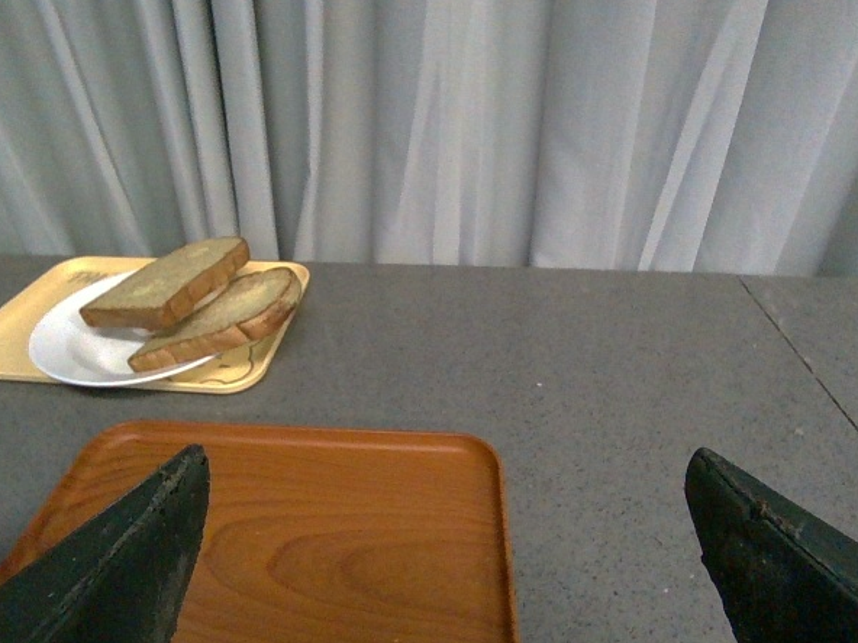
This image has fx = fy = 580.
To bring the tool in line with the wooden tray at (357,548), nudge it left.
In the pointing direction, the distance still to close between the jaws and the wooden tray at (357,548) is 17.0cm.
The TCP, moving up or down in the tool frame to center on the wooden tray at (357,548), needs to go 22.7cm down.
